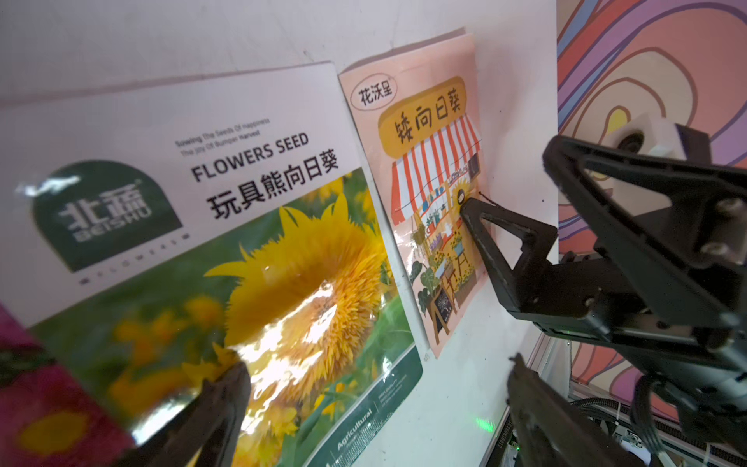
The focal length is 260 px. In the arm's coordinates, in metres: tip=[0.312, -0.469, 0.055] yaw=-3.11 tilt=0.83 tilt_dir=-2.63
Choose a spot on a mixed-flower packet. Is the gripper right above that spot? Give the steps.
Mixed-flower packet: pixel (193, 247)
Going straight down, the gripper lands at: (320, 338)
Gap right in the picture ≈ -0.046 m
Gap up in the picture ≈ 0.046 m
Picture right, in the arm's axes = (cos(yaw), sin(yaw)) = (cos(-3.11), sin(-3.11)) = (-1.000, -0.032)
Picture up, in the arm's axes = (-sin(yaw), cos(yaw)) = (0.032, -1.000)
Move = gap right × picture right + gap up × picture up = -0.046 × (-1.000, -0.032) + 0.046 × (0.032, -1.000) = (0.047, -0.045) m
Target = tip + move = (0.312, -0.469) + (0.047, -0.045) = (0.359, -0.514) m
Distance to move = √(0.047² + (-0.045)²) = 0.065 m
Lined up (within 0.02 m)? 0.065 ≥ 0.02, so no
